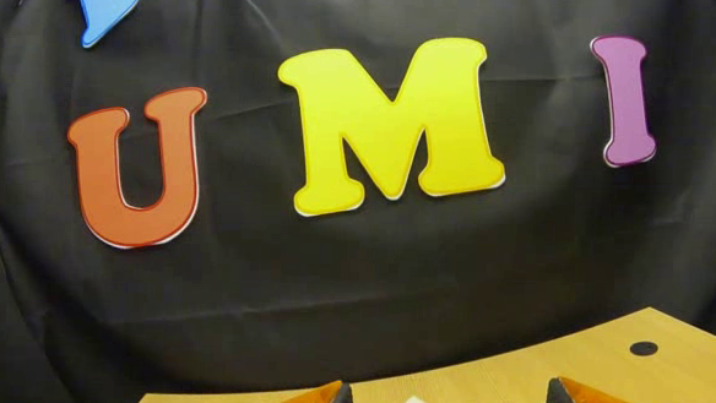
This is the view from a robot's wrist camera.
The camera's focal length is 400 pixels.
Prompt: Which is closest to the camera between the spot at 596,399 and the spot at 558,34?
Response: The spot at 596,399.

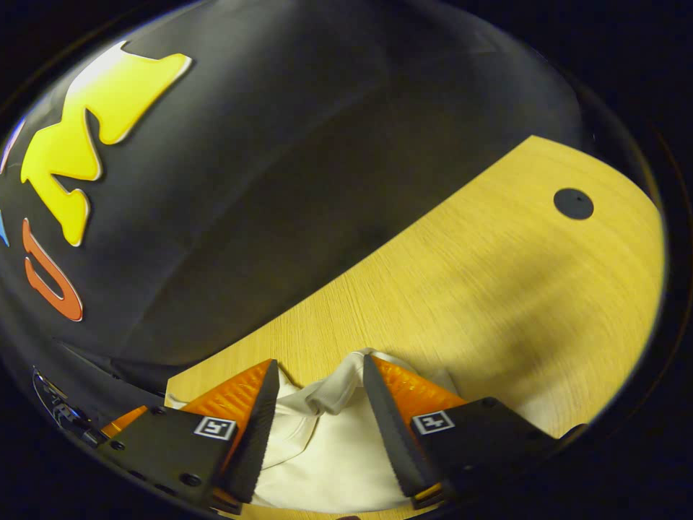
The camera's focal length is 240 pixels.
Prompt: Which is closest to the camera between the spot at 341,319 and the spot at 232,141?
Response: The spot at 232,141.

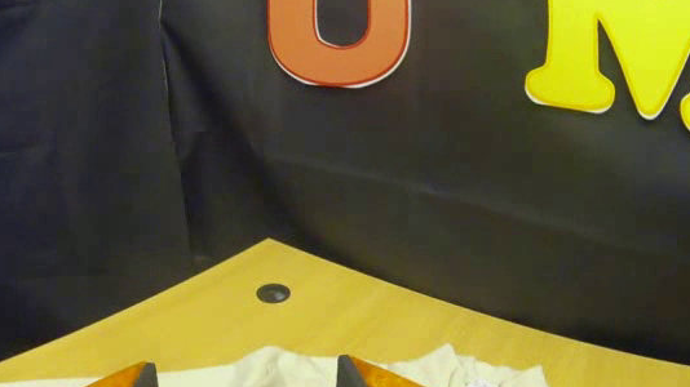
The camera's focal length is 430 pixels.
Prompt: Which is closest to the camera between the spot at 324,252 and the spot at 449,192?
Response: The spot at 449,192.

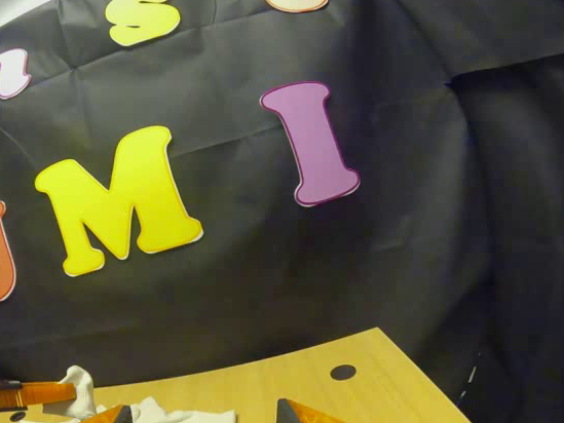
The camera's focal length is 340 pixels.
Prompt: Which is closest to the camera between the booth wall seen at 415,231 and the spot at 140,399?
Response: The spot at 140,399.

